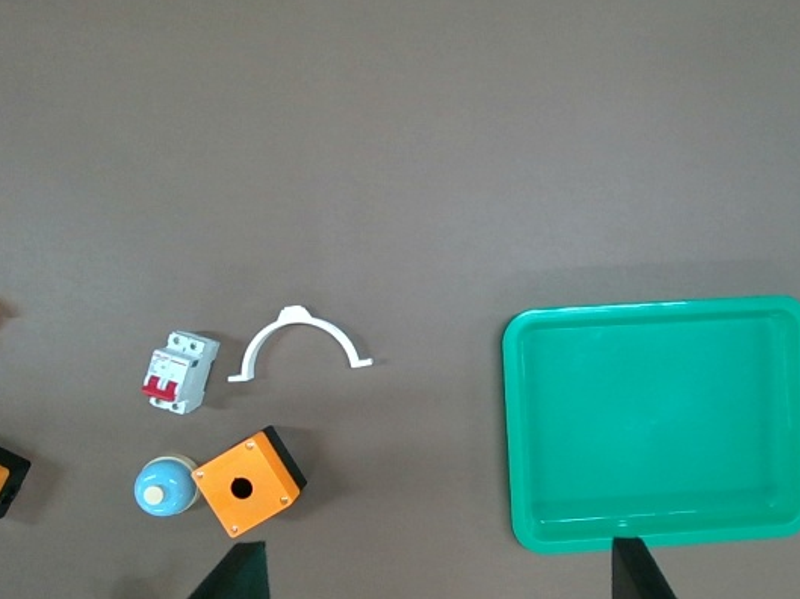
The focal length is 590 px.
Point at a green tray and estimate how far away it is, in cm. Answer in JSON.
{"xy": [661, 416], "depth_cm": 65.1}
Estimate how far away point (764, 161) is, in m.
0.64
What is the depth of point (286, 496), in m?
0.58
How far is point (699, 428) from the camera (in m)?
0.65
